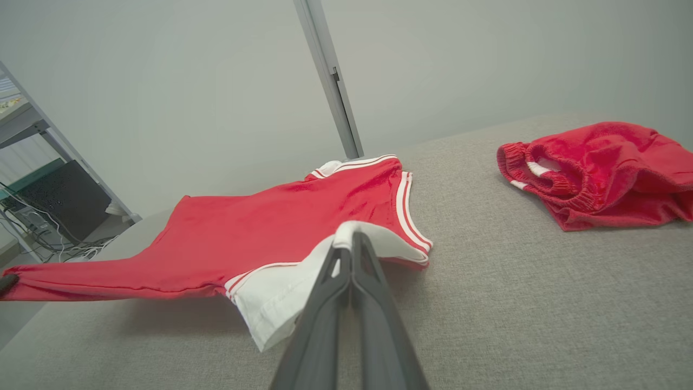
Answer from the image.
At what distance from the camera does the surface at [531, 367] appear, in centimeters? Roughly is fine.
Depth: 18 cm.
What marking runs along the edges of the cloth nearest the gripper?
It has thin stripes in white and red along its edges.
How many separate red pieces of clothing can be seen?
Two
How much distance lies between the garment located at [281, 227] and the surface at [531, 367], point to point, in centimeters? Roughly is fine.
roughly 31 cm
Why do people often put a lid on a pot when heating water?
A lid keeps heat in, so the water boils sooner.
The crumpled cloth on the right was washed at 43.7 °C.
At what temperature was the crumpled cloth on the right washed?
43.7 °C
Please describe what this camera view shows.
A gripper is holding the white part of a red and white garment that is partly spread over a grey surface. Another red piece of clothing lies crumpled off to the right. Behind them are a pale wall, a metal post and, on the left, a dark object with some cables.
